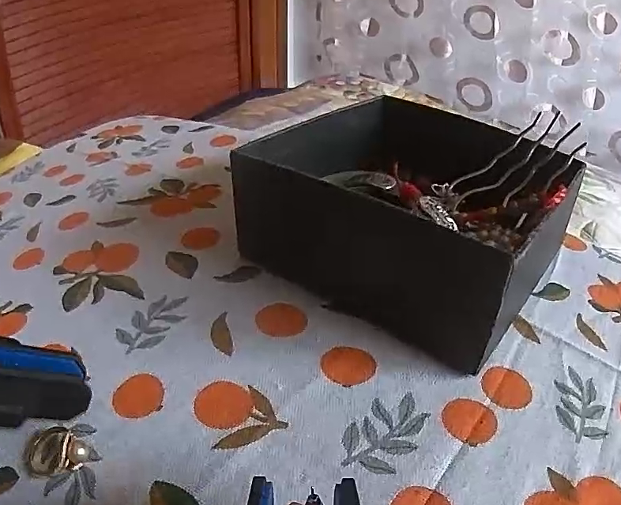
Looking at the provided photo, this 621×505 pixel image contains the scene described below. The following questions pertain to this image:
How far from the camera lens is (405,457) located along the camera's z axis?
14.5 centimetres

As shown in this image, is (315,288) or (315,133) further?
(315,133)

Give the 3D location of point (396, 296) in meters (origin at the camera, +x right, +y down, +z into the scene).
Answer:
(0.032, 0.016, 0.181)

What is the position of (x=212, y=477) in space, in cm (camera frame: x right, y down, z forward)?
(-3.1, 6.9, 13.8)

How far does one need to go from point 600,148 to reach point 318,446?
1987 millimetres

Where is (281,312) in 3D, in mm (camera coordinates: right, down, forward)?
(-12, 25, 205)

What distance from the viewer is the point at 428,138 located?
27.3 cm

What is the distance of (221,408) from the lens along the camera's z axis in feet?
0.531

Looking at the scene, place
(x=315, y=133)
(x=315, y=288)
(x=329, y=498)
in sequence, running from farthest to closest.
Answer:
(x=315, y=133), (x=315, y=288), (x=329, y=498)

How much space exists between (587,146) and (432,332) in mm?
1931

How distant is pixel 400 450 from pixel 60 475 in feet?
0.382

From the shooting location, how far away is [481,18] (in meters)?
1.720

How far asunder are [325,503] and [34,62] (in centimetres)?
93.8

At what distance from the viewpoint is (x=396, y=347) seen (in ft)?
0.617

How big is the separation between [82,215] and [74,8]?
0.772m

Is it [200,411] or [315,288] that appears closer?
[200,411]

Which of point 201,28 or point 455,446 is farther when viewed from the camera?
point 201,28

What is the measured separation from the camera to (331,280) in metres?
0.202

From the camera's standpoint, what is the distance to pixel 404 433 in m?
0.154

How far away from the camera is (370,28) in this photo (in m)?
2.001

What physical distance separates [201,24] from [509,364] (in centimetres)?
116.7

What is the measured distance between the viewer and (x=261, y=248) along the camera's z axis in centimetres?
22.4

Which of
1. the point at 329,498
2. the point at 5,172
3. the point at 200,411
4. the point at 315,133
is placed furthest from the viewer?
the point at 5,172
